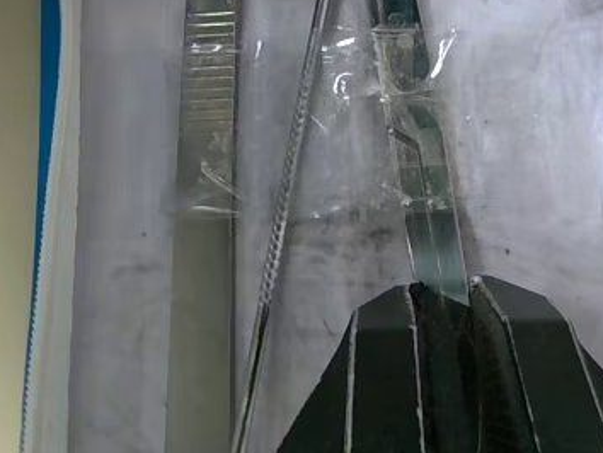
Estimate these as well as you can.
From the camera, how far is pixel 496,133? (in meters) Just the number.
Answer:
0.120
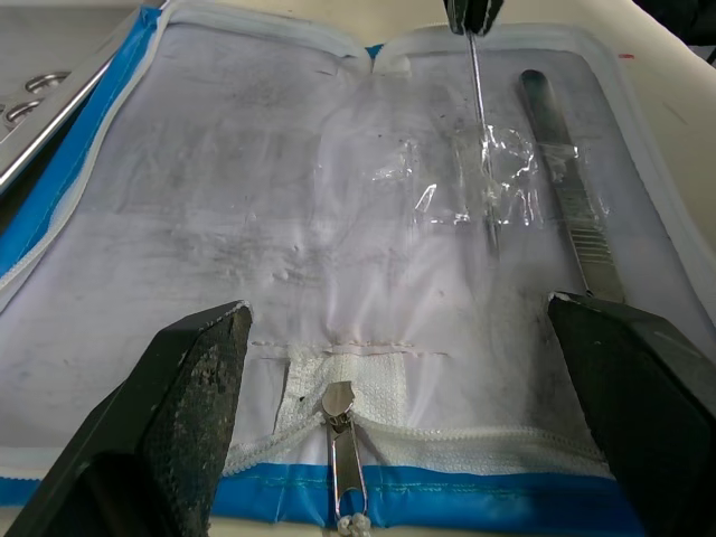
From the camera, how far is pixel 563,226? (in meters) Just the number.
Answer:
0.117
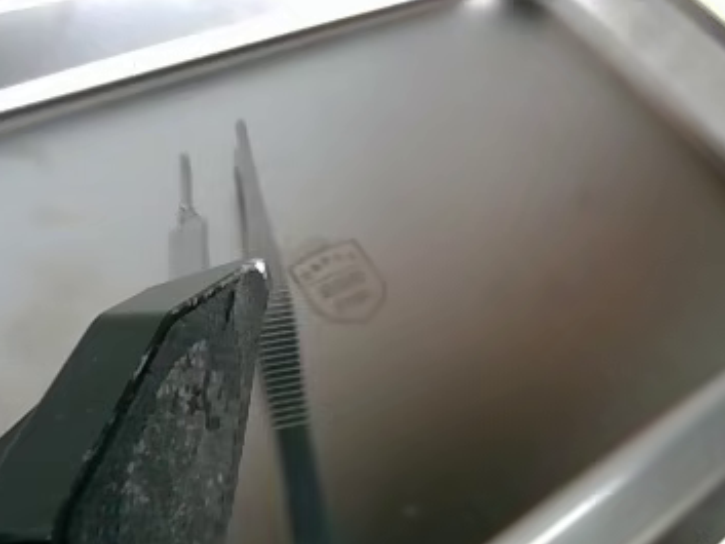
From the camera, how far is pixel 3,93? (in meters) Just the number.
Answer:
0.233
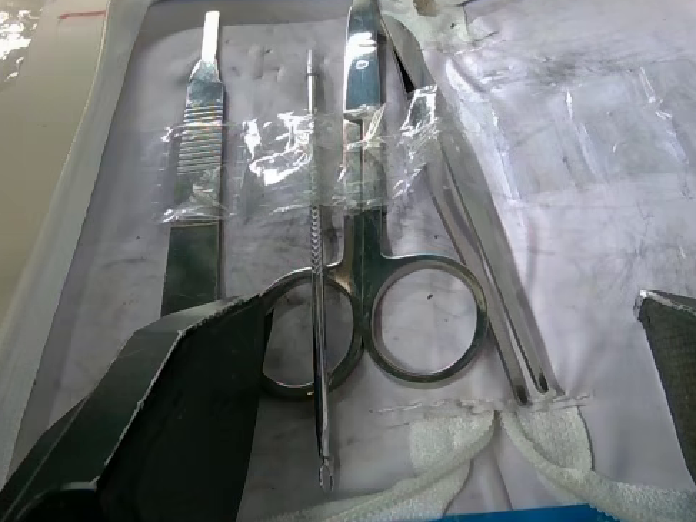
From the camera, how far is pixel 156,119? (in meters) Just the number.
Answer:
0.146
